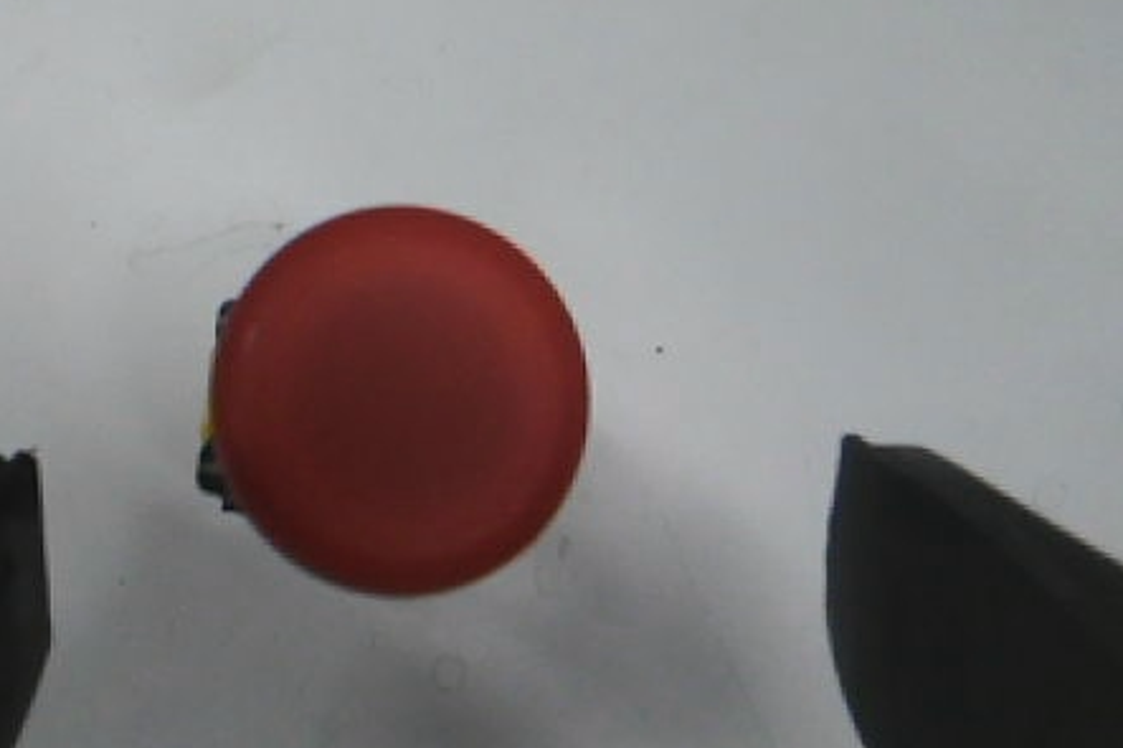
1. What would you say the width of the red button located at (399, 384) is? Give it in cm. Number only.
3.8
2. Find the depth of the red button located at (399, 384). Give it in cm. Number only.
12.5
